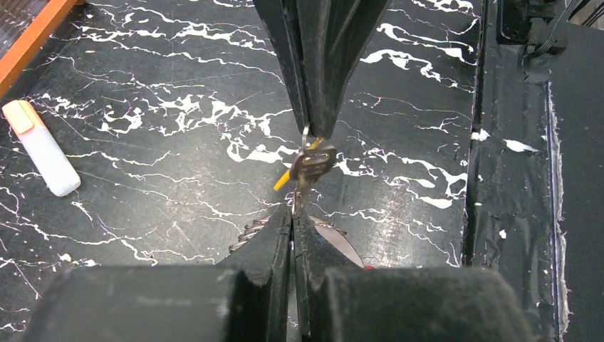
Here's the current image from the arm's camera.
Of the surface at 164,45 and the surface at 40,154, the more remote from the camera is the surface at 164,45.
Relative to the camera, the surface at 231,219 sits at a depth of 25.9 cm.
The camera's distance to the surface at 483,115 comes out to 30.2 cm.
